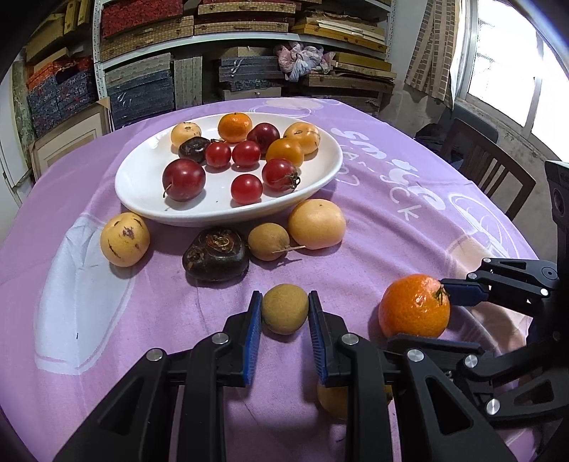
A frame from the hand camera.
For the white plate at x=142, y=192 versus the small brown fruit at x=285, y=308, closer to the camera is the small brown fruit.
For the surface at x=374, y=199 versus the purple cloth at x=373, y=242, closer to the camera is the purple cloth at x=373, y=242.
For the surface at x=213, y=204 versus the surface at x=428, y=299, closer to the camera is the surface at x=428, y=299.
